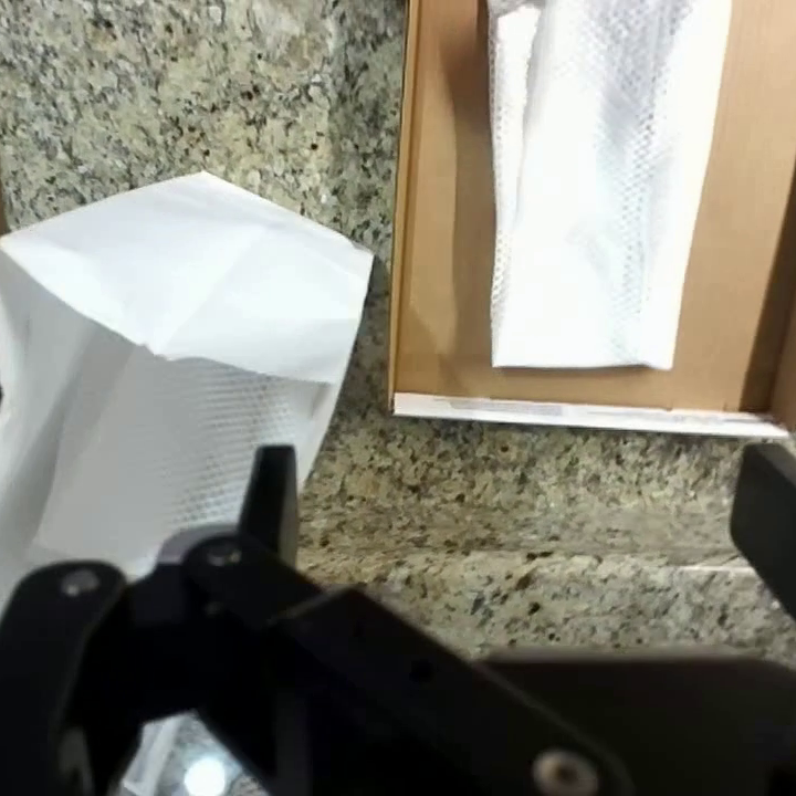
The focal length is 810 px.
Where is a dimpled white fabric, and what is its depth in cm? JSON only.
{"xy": [604, 64], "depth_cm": 54.0}
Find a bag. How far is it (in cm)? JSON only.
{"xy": [176, 296], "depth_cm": 35.9}
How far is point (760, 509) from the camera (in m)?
0.151
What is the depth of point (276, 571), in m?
0.112
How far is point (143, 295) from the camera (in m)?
0.350
